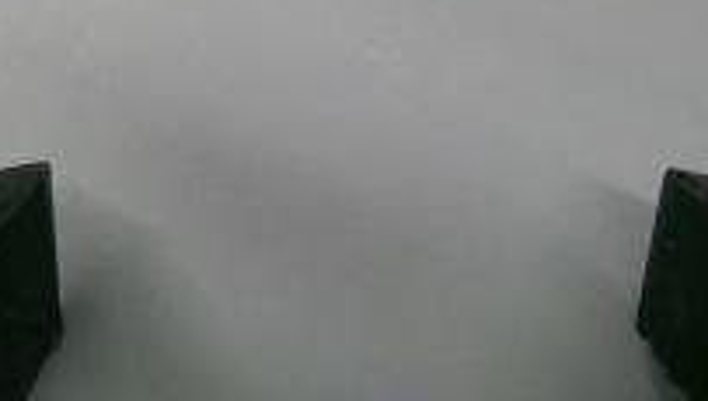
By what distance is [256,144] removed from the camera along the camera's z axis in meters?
0.114

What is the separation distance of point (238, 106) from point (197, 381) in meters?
0.042

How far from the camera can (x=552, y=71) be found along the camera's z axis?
125mm

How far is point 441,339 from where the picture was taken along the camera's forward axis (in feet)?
0.343

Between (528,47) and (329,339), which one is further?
(528,47)

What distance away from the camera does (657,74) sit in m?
0.126

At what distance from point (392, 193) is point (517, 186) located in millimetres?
19

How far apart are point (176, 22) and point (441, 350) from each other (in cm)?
6.7

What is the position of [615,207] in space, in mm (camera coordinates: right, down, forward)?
(38, 1, 115)

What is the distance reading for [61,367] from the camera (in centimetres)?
9.8

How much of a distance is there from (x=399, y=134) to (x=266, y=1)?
33 millimetres

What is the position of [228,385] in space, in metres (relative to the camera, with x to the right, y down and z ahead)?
(-0.016, 0.024, 0.099)

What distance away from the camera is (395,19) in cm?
12.6

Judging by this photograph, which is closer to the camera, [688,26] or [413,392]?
[413,392]

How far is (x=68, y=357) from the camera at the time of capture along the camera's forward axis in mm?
98

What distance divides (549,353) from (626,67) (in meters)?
0.050

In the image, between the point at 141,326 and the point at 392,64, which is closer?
the point at 141,326

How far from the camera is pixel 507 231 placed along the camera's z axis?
112mm

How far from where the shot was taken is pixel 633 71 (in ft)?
0.414

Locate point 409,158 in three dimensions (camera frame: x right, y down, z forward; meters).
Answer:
(0.008, -0.006, 0.116)

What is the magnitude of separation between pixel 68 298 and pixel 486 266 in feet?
0.191
